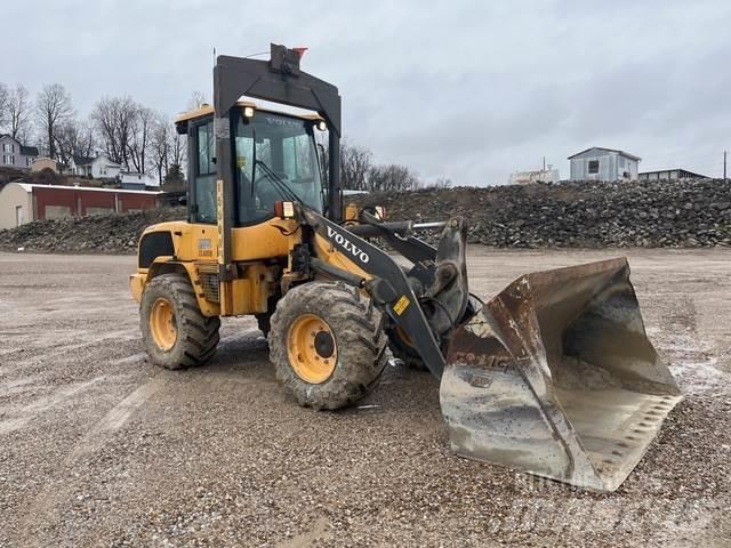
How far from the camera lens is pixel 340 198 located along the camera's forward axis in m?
7.17

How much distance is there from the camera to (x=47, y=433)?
4906 mm

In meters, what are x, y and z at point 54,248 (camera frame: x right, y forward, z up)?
(-17.92, 36.97, 1.48)

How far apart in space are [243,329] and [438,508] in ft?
22.1

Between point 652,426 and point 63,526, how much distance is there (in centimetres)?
374

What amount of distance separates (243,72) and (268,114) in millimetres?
539

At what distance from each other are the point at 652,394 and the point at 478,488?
2.26 metres

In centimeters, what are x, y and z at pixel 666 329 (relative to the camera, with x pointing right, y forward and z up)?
(429, 915, -79)

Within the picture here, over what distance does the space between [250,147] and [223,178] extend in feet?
1.48

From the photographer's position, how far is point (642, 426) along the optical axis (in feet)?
14.6

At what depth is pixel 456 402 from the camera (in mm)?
4066

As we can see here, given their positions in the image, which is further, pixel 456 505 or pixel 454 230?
pixel 454 230

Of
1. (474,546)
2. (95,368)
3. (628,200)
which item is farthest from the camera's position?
(628,200)

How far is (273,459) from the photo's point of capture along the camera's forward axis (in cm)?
421

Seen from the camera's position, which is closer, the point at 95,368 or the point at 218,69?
the point at 218,69

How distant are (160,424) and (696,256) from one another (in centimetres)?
2195

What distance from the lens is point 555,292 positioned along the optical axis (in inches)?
181

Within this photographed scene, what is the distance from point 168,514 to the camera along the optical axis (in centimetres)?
347

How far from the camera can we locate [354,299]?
4938 mm

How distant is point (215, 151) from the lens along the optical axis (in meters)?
6.08

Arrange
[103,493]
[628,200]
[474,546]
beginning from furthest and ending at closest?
1. [628,200]
2. [103,493]
3. [474,546]

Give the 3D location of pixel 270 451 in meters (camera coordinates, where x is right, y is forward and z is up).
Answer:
(-0.65, 4.35, -1.20)

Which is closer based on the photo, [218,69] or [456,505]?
[456,505]
